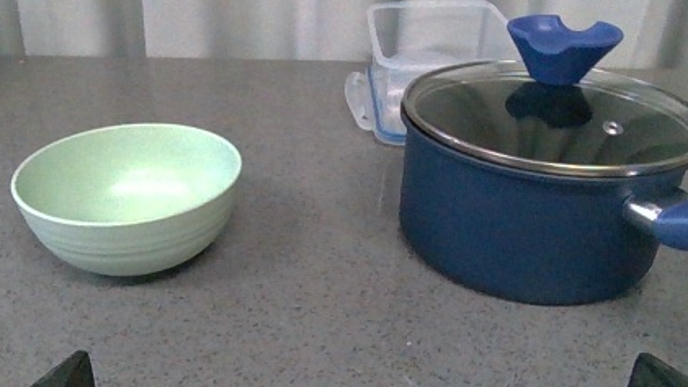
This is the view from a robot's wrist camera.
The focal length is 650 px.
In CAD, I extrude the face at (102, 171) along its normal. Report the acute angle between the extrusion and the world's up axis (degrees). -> 70°
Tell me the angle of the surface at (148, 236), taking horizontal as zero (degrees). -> 80°
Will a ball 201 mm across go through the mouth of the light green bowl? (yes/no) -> No
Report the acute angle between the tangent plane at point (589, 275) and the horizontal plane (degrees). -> 84°
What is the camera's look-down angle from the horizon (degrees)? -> 28°
